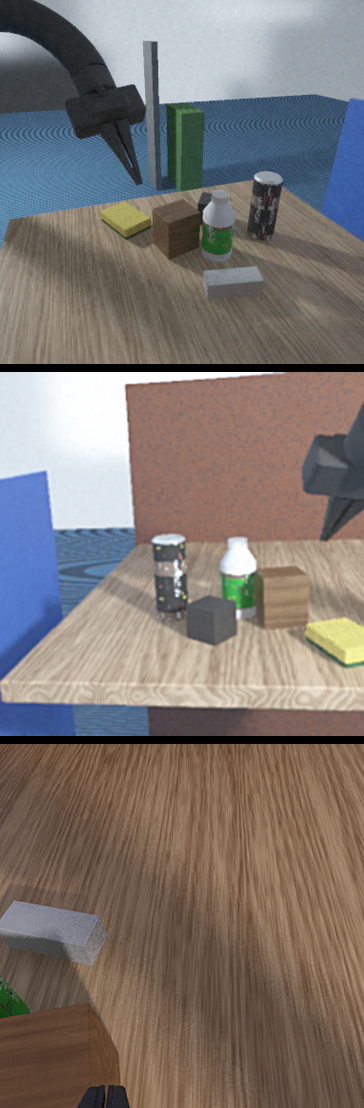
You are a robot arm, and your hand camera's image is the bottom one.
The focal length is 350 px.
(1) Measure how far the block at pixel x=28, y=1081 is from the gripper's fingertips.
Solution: about 8 centimeters
